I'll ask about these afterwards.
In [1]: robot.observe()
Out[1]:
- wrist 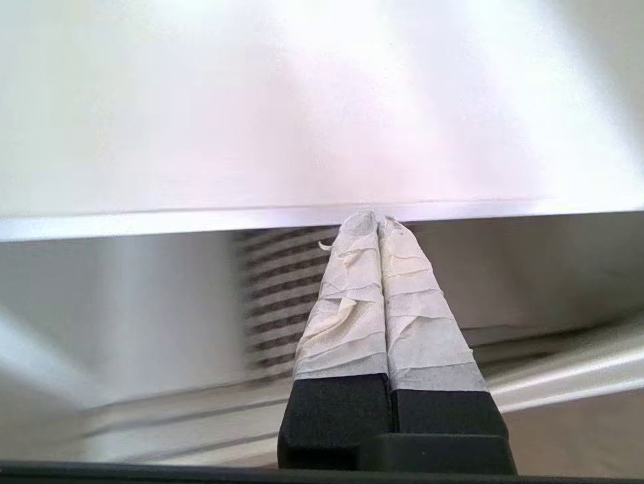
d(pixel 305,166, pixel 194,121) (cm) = 5
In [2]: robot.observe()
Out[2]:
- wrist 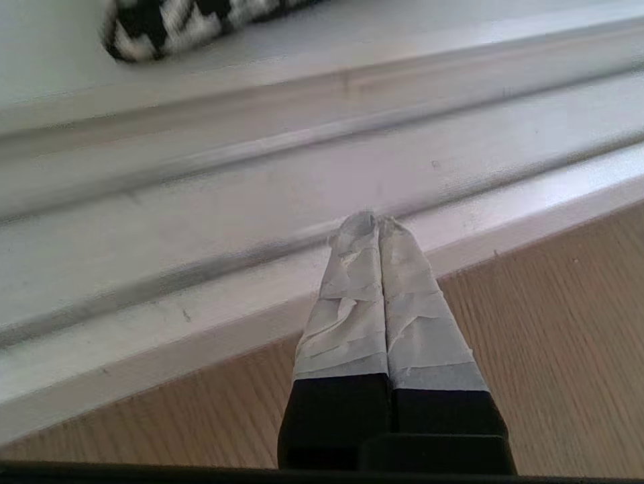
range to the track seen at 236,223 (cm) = 17
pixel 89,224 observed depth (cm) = 15
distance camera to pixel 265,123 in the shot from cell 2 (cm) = 18
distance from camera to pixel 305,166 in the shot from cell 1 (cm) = 19
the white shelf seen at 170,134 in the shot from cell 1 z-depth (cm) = 18
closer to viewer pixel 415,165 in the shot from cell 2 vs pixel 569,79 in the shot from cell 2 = pixel 415,165 in the shot from cell 2
